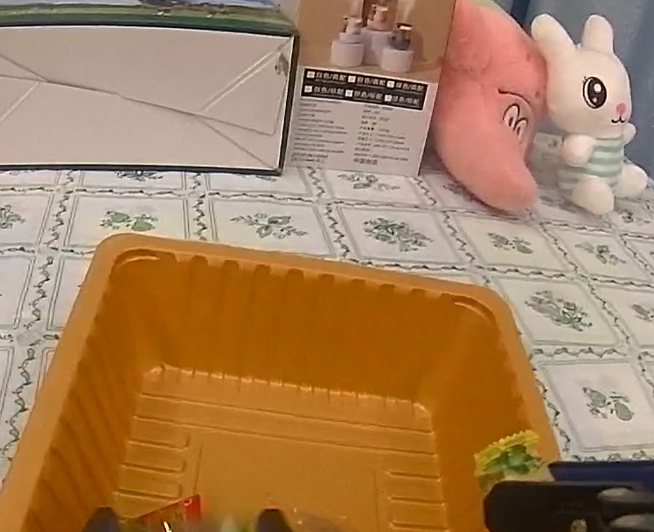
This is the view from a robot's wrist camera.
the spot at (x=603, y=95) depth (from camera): 568 millimeters
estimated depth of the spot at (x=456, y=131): 579 millimeters
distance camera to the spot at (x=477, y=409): 311 millimeters
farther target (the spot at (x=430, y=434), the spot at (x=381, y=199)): the spot at (x=381, y=199)
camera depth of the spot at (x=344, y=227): 494 millimeters
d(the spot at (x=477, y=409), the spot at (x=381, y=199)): 269 millimeters
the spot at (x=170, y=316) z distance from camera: 325 millimeters
